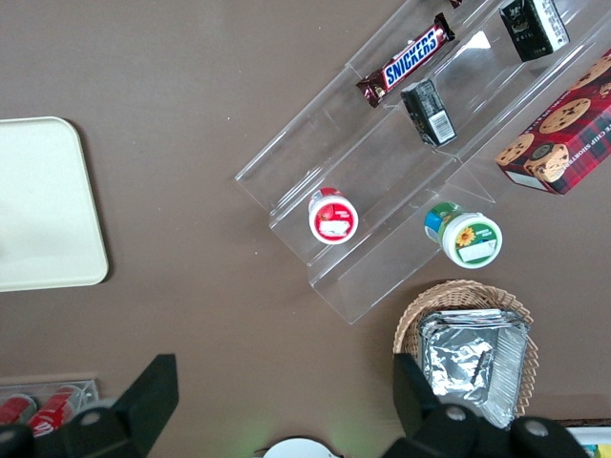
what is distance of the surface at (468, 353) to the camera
~59 centimeters
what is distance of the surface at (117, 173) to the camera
~55 centimeters
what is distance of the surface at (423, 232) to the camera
~53 centimeters
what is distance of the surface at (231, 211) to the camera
~57 centimeters
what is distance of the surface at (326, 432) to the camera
~69 centimeters
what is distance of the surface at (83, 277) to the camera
~59 centimeters
